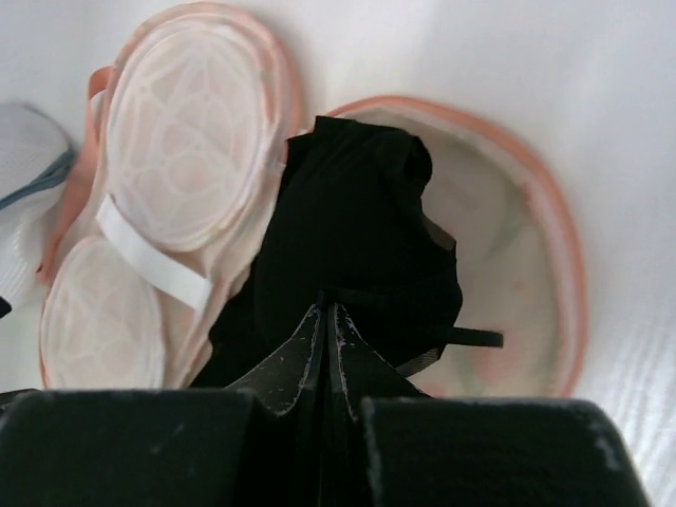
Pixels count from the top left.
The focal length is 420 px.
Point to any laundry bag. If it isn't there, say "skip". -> (527, 231)
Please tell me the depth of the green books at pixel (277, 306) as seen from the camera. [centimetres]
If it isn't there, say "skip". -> skip
